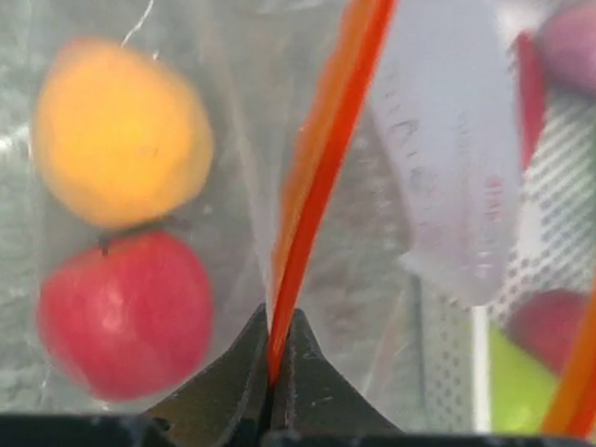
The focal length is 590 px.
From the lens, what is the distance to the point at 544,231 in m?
0.423

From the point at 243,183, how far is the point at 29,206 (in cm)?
11.0

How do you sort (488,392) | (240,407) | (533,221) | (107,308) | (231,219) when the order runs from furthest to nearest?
(533,221)
(231,219)
(488,392)
(107,308)
(240,407)

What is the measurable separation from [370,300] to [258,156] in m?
0.116

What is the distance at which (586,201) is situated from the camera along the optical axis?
441mm

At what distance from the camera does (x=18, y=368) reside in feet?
0.952

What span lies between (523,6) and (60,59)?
11.85 inches

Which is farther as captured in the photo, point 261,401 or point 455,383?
point 455,383

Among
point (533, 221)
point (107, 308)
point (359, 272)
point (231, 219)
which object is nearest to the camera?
point (107, 308)

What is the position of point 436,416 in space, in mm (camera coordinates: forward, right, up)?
(366, 88, -122)

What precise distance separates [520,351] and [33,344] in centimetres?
27.9

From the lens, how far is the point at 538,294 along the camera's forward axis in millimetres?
423

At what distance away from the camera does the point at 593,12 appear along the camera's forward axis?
0.376m

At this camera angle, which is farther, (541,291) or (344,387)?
(541,291)

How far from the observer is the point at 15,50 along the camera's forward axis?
28.9 cm

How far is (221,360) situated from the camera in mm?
103

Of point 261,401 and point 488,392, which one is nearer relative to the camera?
point 261,401

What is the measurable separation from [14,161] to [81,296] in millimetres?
86

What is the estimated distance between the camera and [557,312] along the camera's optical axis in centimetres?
37.4

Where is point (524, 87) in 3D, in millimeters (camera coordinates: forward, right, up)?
(390, 150, 90)

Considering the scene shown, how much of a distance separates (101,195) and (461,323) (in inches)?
7.78

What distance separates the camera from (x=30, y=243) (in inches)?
11.49

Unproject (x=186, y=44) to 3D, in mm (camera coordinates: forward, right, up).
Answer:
(322, -60, 96)
